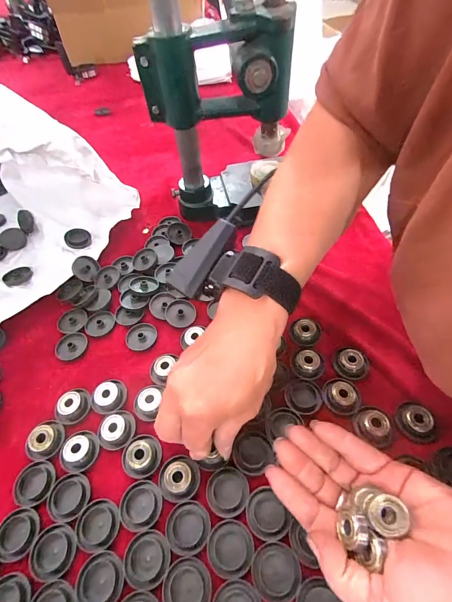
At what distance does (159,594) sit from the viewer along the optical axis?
0.215 metres

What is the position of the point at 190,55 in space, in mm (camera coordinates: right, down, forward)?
(-35, -247, 319)

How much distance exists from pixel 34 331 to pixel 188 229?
22.3 cm

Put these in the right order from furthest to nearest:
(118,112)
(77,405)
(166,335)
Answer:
1. (118,112)
2. (166,335)
3. (77,405)

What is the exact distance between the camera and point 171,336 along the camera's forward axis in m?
0.339

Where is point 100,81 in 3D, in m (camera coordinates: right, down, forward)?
(-0.321, -0.563, 0.813)

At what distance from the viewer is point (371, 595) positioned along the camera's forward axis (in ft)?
0.528

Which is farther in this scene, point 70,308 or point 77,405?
point 70,308

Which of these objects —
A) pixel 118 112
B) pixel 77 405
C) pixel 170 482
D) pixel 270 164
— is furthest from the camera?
pixel 118 112

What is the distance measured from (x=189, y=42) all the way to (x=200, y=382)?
0.322m

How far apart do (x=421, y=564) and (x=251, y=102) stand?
0.409 m

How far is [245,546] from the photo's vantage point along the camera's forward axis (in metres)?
0.227

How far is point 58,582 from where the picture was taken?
0.222 metres

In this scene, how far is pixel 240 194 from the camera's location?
43.8 centimetres

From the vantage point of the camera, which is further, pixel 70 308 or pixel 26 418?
pixel 70 308

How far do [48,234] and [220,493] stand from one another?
0.393 m

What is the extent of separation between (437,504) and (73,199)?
539 millimetres

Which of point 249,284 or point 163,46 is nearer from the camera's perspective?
point 249,284

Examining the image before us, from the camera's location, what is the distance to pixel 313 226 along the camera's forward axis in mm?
224

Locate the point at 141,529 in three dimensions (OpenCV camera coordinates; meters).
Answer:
(-0.062, 0.169, 0.236)

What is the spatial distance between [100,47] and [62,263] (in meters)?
0.934

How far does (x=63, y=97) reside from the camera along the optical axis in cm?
77.5

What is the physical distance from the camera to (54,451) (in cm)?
27.6
